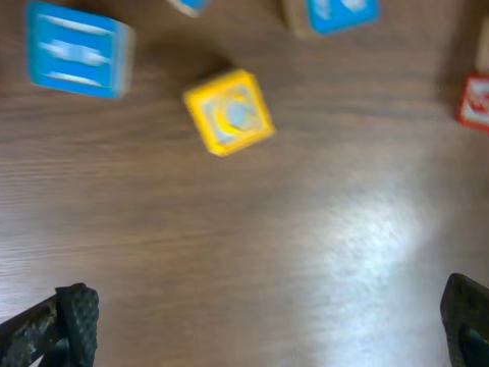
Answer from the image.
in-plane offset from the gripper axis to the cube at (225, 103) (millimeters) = 14 to the left and 40 up
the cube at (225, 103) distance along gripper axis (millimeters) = 77
